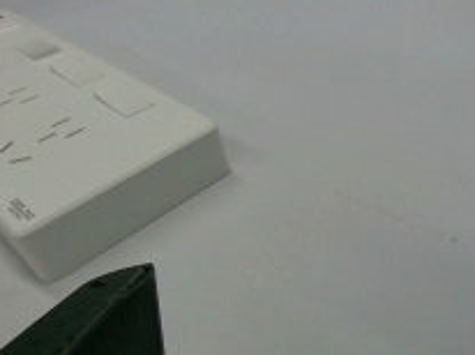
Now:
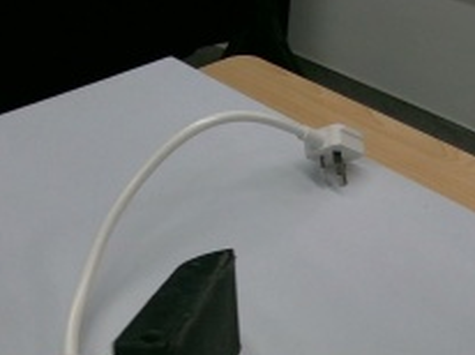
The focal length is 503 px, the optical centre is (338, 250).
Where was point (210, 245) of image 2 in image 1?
[36, 7]
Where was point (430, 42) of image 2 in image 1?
out of view
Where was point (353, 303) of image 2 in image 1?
[153, 14]
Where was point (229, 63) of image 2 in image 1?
out of view
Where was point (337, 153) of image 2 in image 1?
out of view
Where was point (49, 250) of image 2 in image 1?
out of view
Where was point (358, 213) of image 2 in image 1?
out of view
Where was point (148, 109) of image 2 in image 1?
out of view
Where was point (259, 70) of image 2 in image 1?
out of view
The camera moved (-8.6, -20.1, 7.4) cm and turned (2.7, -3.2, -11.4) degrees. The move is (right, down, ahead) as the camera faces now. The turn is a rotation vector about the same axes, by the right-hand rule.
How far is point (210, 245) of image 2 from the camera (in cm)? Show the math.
Same point in image 1: (36, 7)
Lens distortion: small
Corrected for the turn = (36, 7) rotated by (-2.7, 3.2, 11.4) degrees = (127, -7)
Parallax in y = -7 − 245 = -252 px
Pixels from centre = -7 − 250 = -257 px
Depth = (focal length × move down − pixels from centre × move ahead) ÷ parallax = (503 × (-20.1) − (-257) × 7.4) ÷ (-252) = (-10110.3 − (-1901.8)) ÷ (-252) = -8208.5 ÷ (-252) = 32.6 cm
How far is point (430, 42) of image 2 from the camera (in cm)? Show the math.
Same point in image 1: out of view, so can't triangulate
Depth ≈ 143.8 cm
